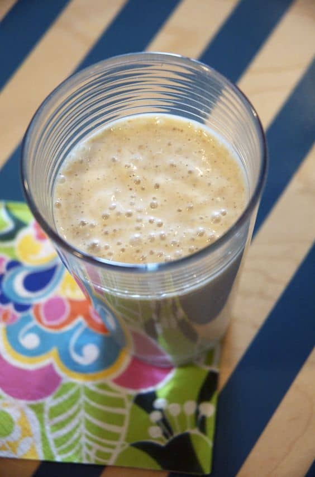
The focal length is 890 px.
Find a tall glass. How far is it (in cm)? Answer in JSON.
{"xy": [175, 286], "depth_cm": 32.0}
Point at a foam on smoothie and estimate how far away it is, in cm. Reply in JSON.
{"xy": [147, 190], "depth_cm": 35.1}
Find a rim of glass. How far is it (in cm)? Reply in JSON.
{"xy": [159, 264], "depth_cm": 29.8}
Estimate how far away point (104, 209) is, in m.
0.350
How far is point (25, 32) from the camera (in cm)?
47.2
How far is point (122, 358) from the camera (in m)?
0.402
